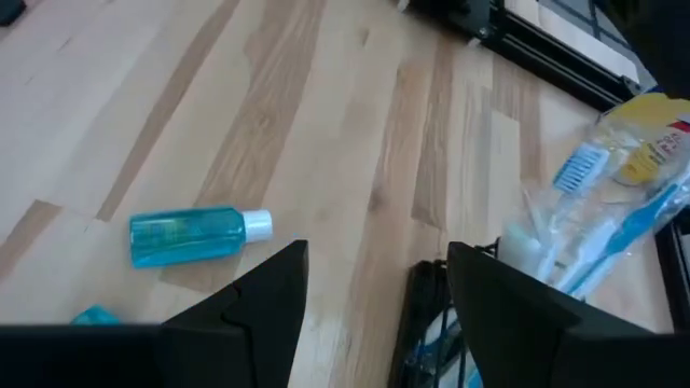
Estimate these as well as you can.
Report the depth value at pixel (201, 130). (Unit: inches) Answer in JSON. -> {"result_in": 11.0}
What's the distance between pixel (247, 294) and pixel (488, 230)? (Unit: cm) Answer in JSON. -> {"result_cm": 33.2}
